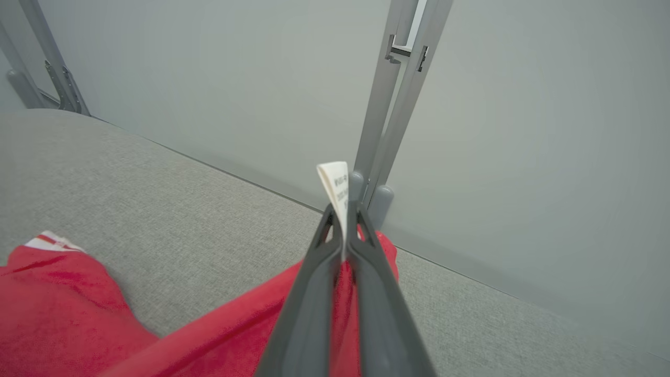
Compute the depth difference, point <114, 23> minus point <466, 13>. Roughly is fine. -> 0.25m
Using depth, how far is point <466, 13> from point <444, 90>? Roughly is fine. -> 0.10m
Compare the depth of point <558, 146> and point <275, 243>. Which is farther? -> point <558, 146>
